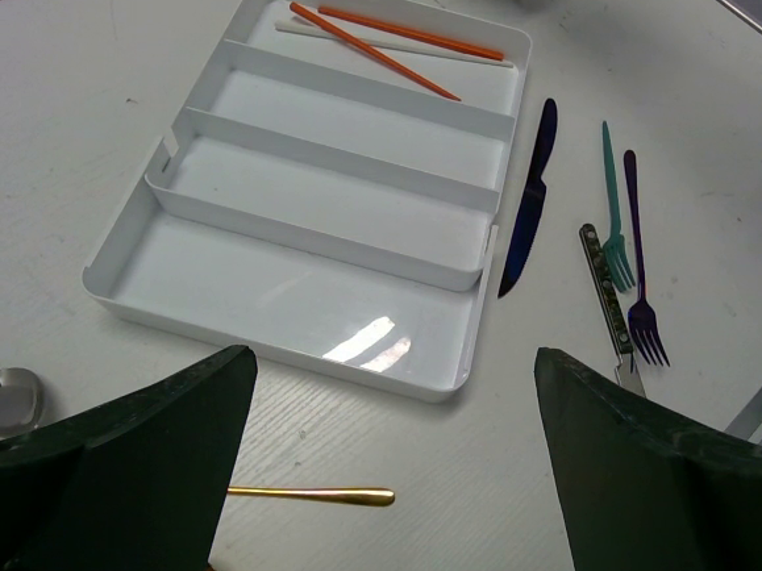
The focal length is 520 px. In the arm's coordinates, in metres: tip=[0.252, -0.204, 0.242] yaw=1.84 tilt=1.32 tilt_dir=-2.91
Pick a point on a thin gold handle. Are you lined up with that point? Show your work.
Thin gold handle: pixel (361, 496)
Spot straight below the gripper: (363, 463)
Offset right in the picture ≈ -0.001 m
Offset up in the picture ≈ -0.022 m
Picture right, in the arm's axes = (cos(yaw), sin(yaw)) = (cos(1.84), sin(1.84)) = (-0.266, 0.964)
Picture up, in the arm's axes = (-sin(yaw), cos(yaw)) = (-0.964, -0.266)
Move = offset right × picture right + offset up × picture up = -0.001 × (-0.266, 0.964) + (-0.022) × (-0.964, -0.266) = (0.021, 0.005) m
Goal = tip + move = (0.252, -0.204) + (0.021, 0.005) = (0.273, -0.199) m
Distance to move = √(0.021² + 0.005²) = 0.022 m
Lined up (within 0.02 m)? 0.022 ≥ 0.02, so no
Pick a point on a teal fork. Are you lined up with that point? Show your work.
Teal fork: pixel (615, 244)
Spot straight below the gripper: (363, 463)
Offset right in the picture ≈ 0.207 m
Offset up in the picture ≈ 0.182 m
Picture right, in the arm's axes = (cos(yaw), sin(yaw)) = (cos(1.84), sin(1.84)) = (-0.266, 0.964)
Picture up, in the arm's axes = (-sin(yaw), cos(yaw)) = (-0.964, -0.266)
Move = offset right × picture right + offset up × picture up = 0.207 × (-0.266, 0.964) + 0.182 × (-0.964, -0.266) = (-0.231, 0.151) m
Goal = tip + move = (0.252, -0.204) + (-0.231, 0.151) = (0.021, -0.053) m
Distance to move = √((-0.231)² + 0.151²) = 0.276 m
Lined up (within 0.02 m)? 0.276 ≥ 0.02, so no
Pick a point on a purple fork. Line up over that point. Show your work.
Purple fork: pixel (641, 315)
Spot straight below the gripper: (363, 463)
Offset right in the picture ≈ 0.221 m
Offset up in the picture ≈ 0.118 m
Picture right, in the arm's axes = (cos(yaw), sin(yaw)) = (cos(1.84), sin(1.84)) = (-0.266, 0.964)
Picture up, in the arm's axes = (-sin(yaw), cos(yaw)) = (-0.964, -0.266)
Move = offset right × picture right + offset up × picture up = 0.221 × (-0.266, 0.964) + 0.118 × (-0.964, -0.266) = (-0.173, 0.182) m
Goal = tip + move = (0.252, -0.204) + (-0.173, 0.182) = (0.079, -0.022) m
Distance to move = √((-0.173)² + 0.182²) = 0.251 m
Lined up before moving (within 0.02 m)? 0.251 ≥ 0.02, so no
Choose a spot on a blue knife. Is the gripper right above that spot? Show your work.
Blue knife: pixel (531, 209)
Spot straight below the gripper: (363, 463)
Offset right in the picture ≈ 0.135 m
Offset up in the picture ≈ 0.212 m
Picture right, in the arm's axes = (cos(yaw), sin(yaw)) = (cos(1.84), sin(1.84)) = (-0.266, 0.964)
Picture up, in the arm's axes = (-sin(yaw), cos(yaw)) = (-0.964, -0.266)
Move = offset right × picture right + offset up × picture up = 0.135 × (-0.266, 0.964) + 0.212 × (-0.964, -0.266) = (-0.240, 0.074) m
Goal = tip + move = (0.252, -0.204) + (-0.240, 0.074) = (0.012, -0.130) m
Distance to move = √((-0.240)² + 0.074²) = 0.251 m
Lined up (within 0.02 m)? 0.251 ≥ 0.02, so no
